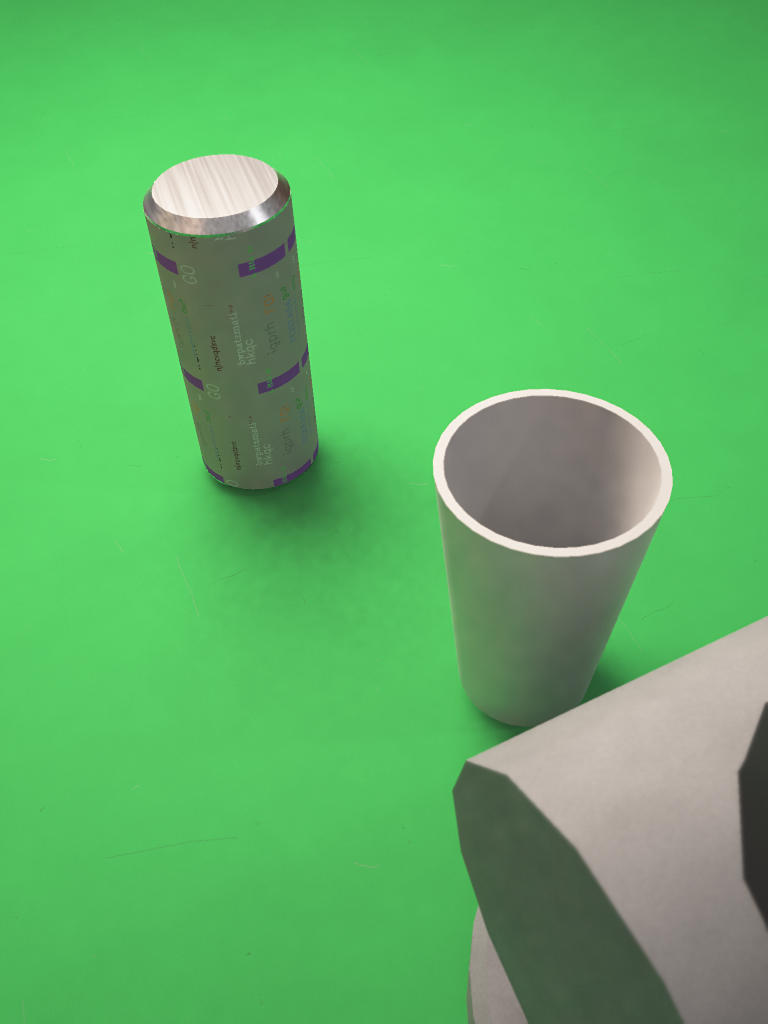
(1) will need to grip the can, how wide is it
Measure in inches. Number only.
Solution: 2.0
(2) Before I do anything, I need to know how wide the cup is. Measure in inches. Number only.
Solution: 2.5
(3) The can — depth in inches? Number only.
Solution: 13.8
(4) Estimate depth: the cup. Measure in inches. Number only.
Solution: 12.9
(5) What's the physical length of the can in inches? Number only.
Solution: 5.4
